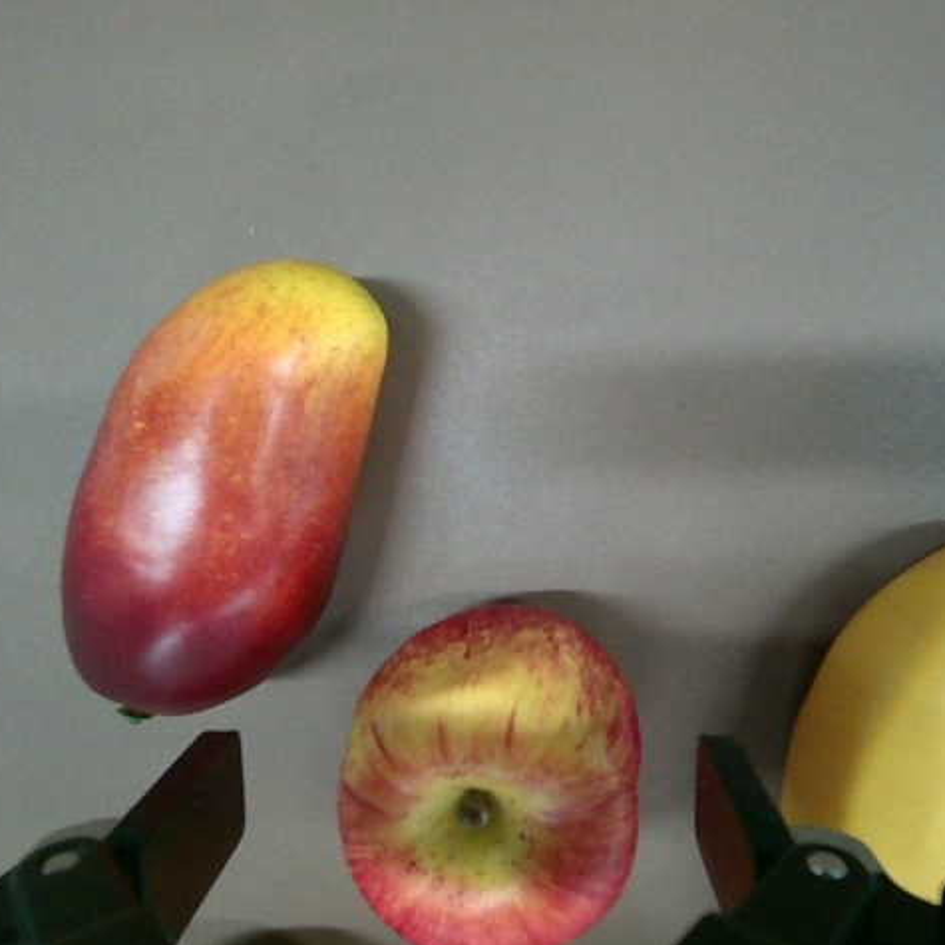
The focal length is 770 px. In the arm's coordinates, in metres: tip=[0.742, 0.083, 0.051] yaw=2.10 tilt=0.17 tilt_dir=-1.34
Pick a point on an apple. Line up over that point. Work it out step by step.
Apple: at (490, 778)
Spot straight below the gripper: (469, 777)
Gap right in the image ≈ 0.007 m
Gap up in the image ≈ 0.006 m
Image right, in the arm's axes = (cos(yaw), sin(yaw)) = (cos(2.10), sin(2.10)) = (-0.505, 0.863)
Image up, in the arm's axes = (-sin(yaw), cos(yaw)) = (-0.863, -0.505)
Move = gap right × image right + gap up × image up = 0.007 × (-0.505, 0.863) + 0.006 × (-0.863, -0.505) = (-0.009, 0.003) m
Target = tip + move = (0.742, 0.083) + (-0.009, 0.003) = (0.733, 0.086) m
Length of the move = √((-0.009)² + 0.003²) = 0.009 m
Lined up before moving (within 0.02 m)? 0.009 < 0.02, so yes
